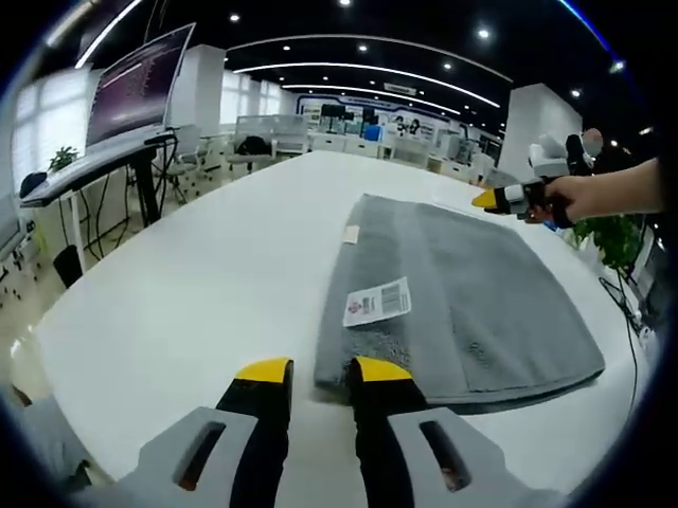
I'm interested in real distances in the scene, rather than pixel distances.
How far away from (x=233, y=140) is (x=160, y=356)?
2858mm

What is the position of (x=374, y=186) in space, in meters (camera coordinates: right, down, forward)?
(0.097, -0.166, 0.500)

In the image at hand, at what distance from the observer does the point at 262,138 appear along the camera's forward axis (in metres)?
2.303

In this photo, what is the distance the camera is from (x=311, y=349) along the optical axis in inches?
5.39

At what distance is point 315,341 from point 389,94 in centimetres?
653.5

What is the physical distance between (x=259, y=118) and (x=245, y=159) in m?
0.671

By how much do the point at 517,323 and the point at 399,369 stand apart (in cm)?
17.7

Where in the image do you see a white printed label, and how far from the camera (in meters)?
[378,302], 0.164 meters

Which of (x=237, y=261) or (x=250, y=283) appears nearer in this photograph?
(x=250, y=283)

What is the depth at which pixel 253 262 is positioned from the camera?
206 millimetres

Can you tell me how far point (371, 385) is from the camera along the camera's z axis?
0.083 metres

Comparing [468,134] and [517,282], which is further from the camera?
[468,134]

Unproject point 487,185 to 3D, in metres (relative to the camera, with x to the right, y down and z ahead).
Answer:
(1.990, -0.928, 2.274)

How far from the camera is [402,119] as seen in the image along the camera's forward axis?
5.014m

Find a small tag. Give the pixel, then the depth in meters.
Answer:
[351, 235], 0.273 meters

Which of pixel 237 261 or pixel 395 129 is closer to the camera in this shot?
pixel 237 261

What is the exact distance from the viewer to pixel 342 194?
16.43 inches

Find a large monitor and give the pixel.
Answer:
(127, 85)

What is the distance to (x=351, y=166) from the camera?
2.308 ft

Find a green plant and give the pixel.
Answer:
[620,238]

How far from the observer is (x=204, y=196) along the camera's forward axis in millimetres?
350

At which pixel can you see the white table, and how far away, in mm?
(191, 286), 167 mm

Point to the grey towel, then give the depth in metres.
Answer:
[466,296], 0.197 metres
